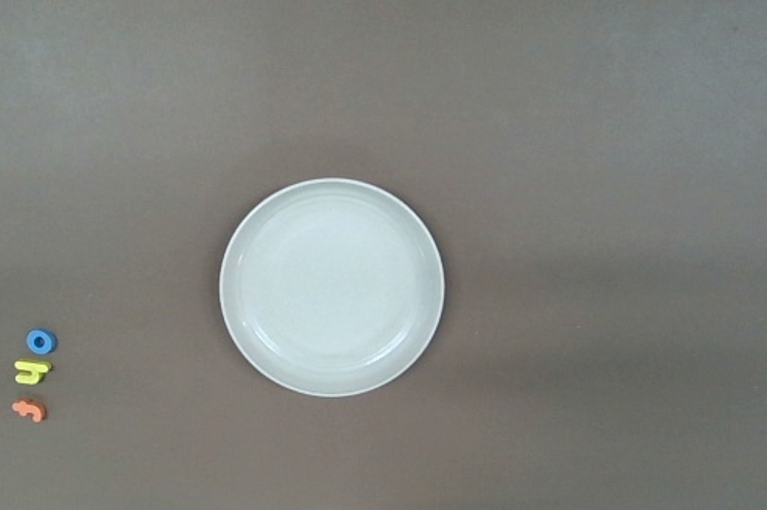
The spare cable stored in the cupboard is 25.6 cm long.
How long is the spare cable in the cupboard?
The spare cable is 25.6 cm long.
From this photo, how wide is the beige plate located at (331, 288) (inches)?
7.9 inches
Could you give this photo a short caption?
Plate and colourful toy letters
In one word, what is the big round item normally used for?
Eating
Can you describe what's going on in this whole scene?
A pale, round, empty plate sits on a plain brownish-grey surface. Off to the left, three small letter-shaped pieces in blue, yellow and orange are lined up in a column. The rest of the surface is bare.
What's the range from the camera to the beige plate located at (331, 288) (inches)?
21.6 inches
